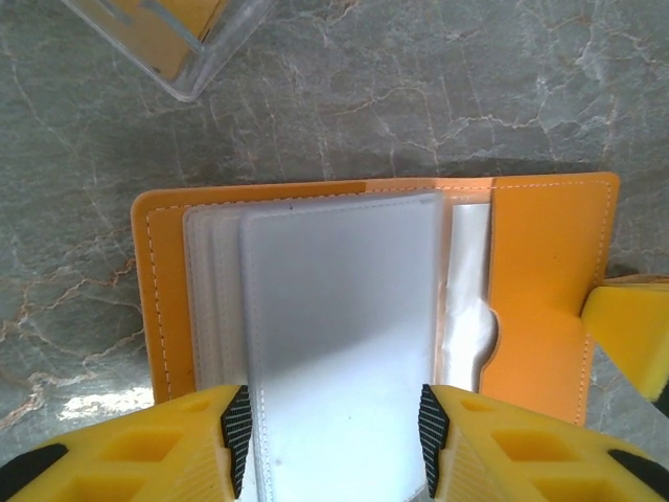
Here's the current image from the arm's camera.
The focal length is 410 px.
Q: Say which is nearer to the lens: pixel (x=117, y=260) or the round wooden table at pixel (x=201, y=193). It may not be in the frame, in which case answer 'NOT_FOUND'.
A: NOT_FOUND
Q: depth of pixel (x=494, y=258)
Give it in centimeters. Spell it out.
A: thirteen centimetres
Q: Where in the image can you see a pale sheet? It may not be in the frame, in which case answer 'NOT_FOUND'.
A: (x=467, y=271)
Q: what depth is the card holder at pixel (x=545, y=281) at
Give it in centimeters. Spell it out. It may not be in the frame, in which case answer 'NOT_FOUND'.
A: fourteen centimetres
